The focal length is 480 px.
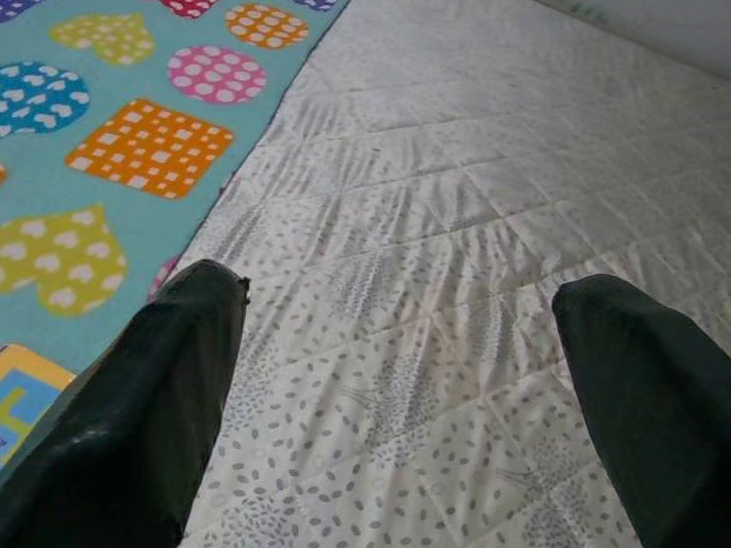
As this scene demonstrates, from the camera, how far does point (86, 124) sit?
21.24 inches

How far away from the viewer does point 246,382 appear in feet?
1.355

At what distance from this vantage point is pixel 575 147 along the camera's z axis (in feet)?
2.549

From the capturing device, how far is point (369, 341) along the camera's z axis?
46.7 centimetres

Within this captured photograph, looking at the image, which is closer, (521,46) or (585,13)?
(521,46)

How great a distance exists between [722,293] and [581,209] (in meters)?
0.215

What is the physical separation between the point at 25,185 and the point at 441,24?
76.2 cm

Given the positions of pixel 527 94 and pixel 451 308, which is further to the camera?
pixel 527 94

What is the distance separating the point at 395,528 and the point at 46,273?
1.200 feet

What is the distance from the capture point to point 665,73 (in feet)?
3.485

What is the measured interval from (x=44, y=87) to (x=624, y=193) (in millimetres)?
797

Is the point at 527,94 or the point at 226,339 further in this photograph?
the point at 527,94

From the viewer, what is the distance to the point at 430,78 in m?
0.787

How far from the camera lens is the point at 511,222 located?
2.055 feet

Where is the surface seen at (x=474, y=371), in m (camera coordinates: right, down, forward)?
(0.108, 0.096, 0.478)

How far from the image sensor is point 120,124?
1.814 feet

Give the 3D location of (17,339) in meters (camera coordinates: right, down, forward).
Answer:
(-0.276, 0.052, 0.381)
